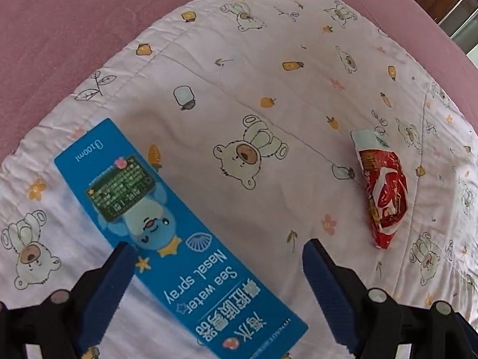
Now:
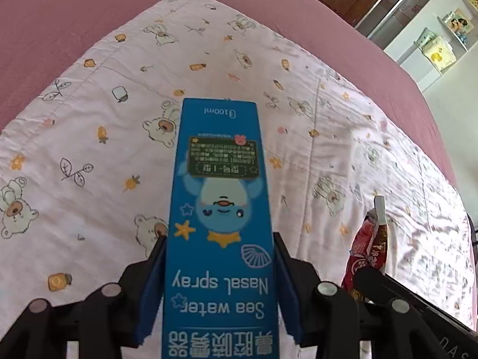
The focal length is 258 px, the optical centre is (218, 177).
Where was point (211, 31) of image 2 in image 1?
[306, 18]
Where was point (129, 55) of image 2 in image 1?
[199, 41]
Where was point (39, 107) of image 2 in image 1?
[70, 110]
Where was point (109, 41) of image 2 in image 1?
[173, 20]
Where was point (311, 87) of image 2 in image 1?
[417, 106]
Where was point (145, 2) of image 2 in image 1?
out of view
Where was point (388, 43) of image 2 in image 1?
[470, 49]
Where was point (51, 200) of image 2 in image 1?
[78, 249]
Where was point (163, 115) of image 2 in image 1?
[244, 137]
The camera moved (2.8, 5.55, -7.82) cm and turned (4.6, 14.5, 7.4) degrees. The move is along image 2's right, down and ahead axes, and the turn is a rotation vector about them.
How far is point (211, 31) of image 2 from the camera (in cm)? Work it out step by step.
Match in image 1: (306, 18)
Lens distortion: too large to triangulate
Depth ≈ 40.1 cm
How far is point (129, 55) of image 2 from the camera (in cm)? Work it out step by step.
Match in image 1: (199, 41)
Lens distortion: too large to triangulate
Depth ≈ 30.7 cm
